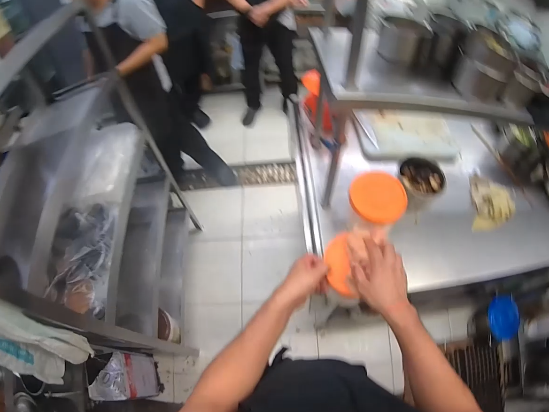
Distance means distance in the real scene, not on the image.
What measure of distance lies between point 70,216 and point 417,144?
3.831 feet

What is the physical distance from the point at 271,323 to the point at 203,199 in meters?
1.52

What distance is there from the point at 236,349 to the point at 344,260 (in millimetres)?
287

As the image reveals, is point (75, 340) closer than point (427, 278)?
Yes

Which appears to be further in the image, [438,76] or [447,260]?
[447,260]

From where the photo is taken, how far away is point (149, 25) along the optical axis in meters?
1.00

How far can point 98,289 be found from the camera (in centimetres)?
68.0

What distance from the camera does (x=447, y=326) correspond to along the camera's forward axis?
4.507 feet

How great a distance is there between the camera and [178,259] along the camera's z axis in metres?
1.42

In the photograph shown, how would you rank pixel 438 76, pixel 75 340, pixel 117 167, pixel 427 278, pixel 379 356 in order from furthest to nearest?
pixel 379 356 > pixel 117 167 > pixel 427 278 > pixel 438 76 > pixel 75 340

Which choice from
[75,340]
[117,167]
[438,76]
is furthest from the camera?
[117,167]

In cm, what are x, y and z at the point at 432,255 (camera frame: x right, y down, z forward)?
(46.7, 13.6, 75.3)

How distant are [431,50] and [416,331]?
1.986 ft

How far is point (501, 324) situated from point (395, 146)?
1223 mm

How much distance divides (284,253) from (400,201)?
104.5 cm

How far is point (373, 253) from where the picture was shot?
0.55m

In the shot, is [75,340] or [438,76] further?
[438,76]

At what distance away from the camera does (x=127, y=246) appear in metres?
1.26

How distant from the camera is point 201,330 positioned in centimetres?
136.9

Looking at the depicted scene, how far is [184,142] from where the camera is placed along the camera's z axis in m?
2.05

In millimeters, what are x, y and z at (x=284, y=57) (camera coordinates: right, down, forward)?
(67, -1069, 1882)

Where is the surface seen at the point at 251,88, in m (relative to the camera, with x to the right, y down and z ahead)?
(-0.185, -0.944, 2.188)

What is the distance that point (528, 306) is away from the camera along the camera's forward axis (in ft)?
3.85
